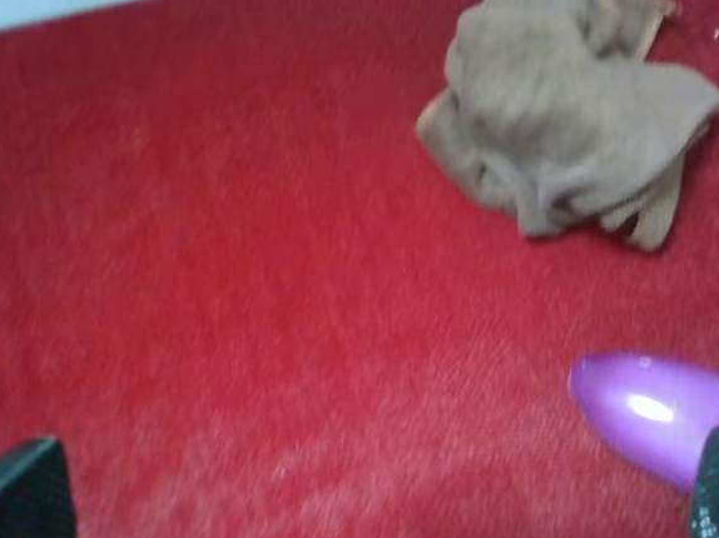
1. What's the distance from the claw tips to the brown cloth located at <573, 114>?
219mm
